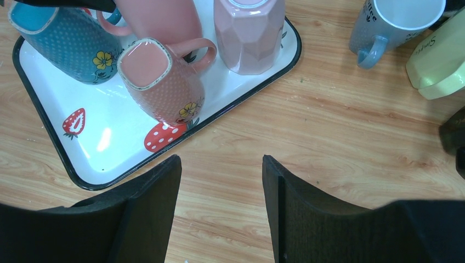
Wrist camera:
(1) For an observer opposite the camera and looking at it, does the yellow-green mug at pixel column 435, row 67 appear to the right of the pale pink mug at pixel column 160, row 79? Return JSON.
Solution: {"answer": "no"}
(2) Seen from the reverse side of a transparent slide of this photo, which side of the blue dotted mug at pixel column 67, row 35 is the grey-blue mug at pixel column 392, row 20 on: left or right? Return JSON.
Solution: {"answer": "left"}
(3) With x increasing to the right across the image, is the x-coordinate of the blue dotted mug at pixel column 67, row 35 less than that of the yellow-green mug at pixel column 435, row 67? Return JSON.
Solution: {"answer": "yes"}
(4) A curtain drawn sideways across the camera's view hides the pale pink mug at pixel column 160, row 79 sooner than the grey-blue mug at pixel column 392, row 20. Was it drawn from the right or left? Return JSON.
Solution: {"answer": "left"}
